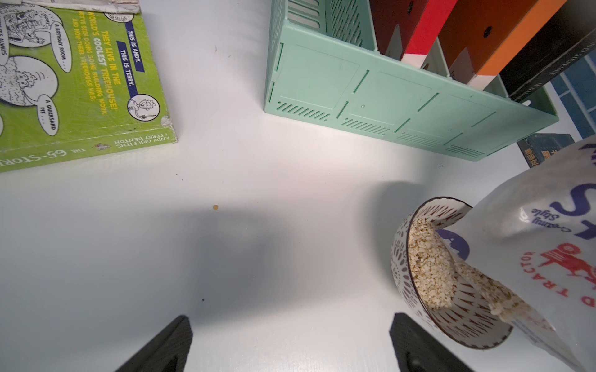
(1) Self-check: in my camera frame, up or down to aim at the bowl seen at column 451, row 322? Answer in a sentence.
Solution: To point right at the bowl seen at column 451, row 322, the image-frame shift for the gripper is down.
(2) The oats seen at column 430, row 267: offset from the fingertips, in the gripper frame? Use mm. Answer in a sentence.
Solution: It's 136 mm to the right, 59 mm down and 91 mm forward.
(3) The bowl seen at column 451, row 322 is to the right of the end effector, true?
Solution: Yes.
